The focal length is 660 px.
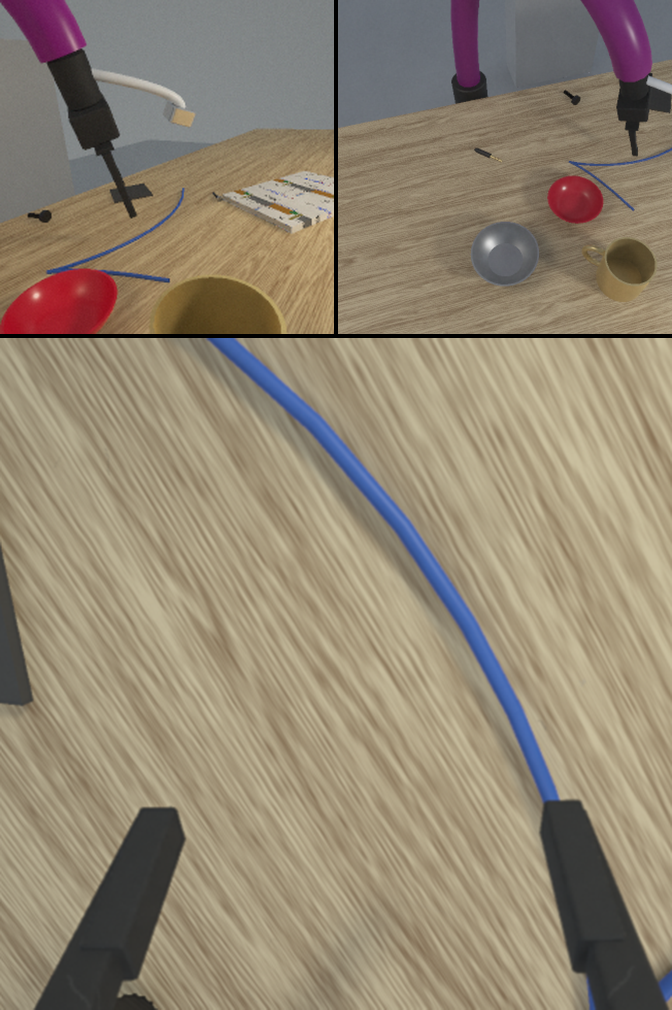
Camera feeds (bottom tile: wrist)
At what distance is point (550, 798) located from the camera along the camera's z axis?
188 millimetres

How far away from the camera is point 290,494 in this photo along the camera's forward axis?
0.19 metres

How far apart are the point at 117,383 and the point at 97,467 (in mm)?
26

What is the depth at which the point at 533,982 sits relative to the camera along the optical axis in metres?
0.22

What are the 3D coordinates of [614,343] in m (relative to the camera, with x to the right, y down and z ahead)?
(0.066, -0.078, 0.150)

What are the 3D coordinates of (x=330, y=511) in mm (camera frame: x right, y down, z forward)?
(-1, -46, 189)

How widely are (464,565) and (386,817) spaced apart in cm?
8.7

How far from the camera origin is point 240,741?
0.23 m

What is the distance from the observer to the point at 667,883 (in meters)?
0.19

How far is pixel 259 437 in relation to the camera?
0.620 ft

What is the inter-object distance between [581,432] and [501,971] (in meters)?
0.17

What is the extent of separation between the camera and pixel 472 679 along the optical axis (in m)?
0.19

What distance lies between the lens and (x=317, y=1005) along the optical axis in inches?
10.06

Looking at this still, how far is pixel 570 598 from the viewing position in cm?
17.2

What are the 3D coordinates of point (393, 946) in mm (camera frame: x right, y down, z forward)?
(20, 96, 233)

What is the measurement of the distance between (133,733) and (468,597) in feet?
0.43
